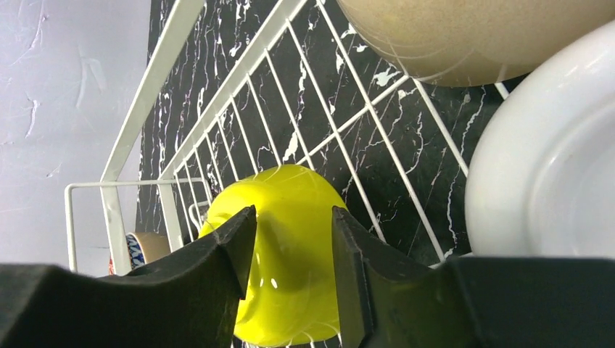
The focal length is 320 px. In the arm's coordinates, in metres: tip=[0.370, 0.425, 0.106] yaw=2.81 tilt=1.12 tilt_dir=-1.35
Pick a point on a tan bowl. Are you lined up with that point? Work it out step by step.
Tan bowl: at (464, 43)
Spot straight below the gripper: (311, 212)
Error right in the image ≈ 0.075 m
Error up in the image ≈ 0.061 m
Image right, in the arm's axes = (cos(yaw), sin(yaw)) = (cos(2.81), sin(2.81)) = (-0.946, 0.326)
Image up, in the arm's axes = (-sin(yaw), cos(yaw)) = (-0.326, -0.946)
Move = error right × image right + error up × image up = 0.075 × (-0.946, 0.326) + 0.061 × (-0.326, -0.946) = (-0.091, -0.033) m
Goal = tip + move = (0.370, 0.425) + (-0.091, -0.033) = (0.279, 0.392) m
Distance to move = √((-0.091)² + (-0.033)²) = 0.097 m
Lined up (within 0.02 m)? 0.097 ≥ 0.02, so no
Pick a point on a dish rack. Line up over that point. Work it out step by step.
Dish rack: at (276, 25)
Spot straight below the gripper: (311, 212)
Error right in the image ≈ -0.048 m
Error up in the image ≈ 0.117 m
Image right, in the arm's axes = (cos(yaw), sin(yaw)) = (cos(2.81), sin(2.81)) = (-0.946, 0.326)
Image up, in the arm's axes = (-sin(yaw), cos(yaw)) = (-0.326, -0.946)
Move = error right × image right + error up × image up = -0.048 × (-0.946, 0.326) + 0.117 × (-0.326, -0.946) = (0.007, -0.126) m
Goal = tip + move = (0.370, 0.425) + (0.007, -0.126) = (0.377, 0.299) m
Distance to move = √(0.007² + (-0.126)²) = 0.126 m
Lined up to begin with (within 0.02 m)? 0.126 ≥ 0.02, so no
